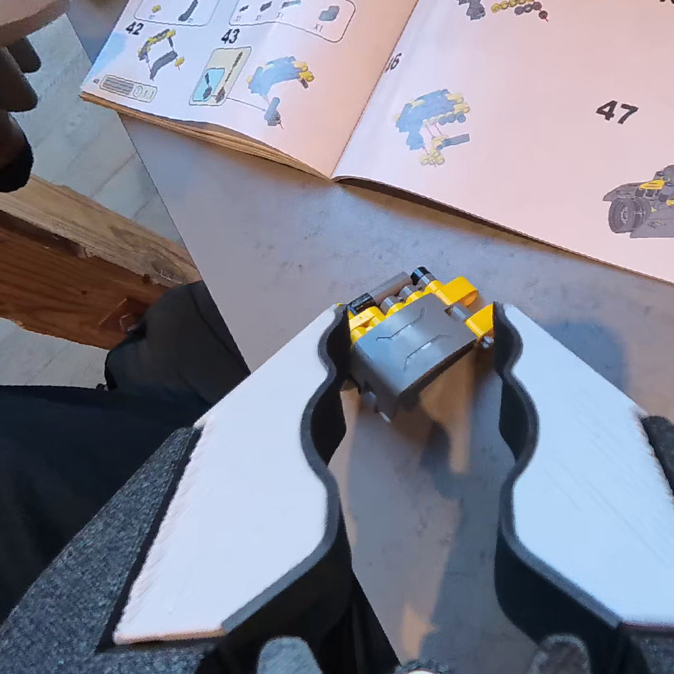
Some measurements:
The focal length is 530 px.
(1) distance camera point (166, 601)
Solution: Close to 0.07 m.
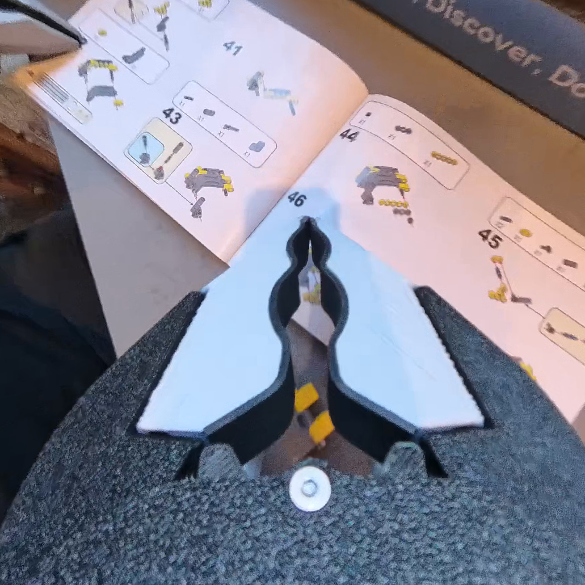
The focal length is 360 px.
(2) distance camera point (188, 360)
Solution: Close to 0.08 m.
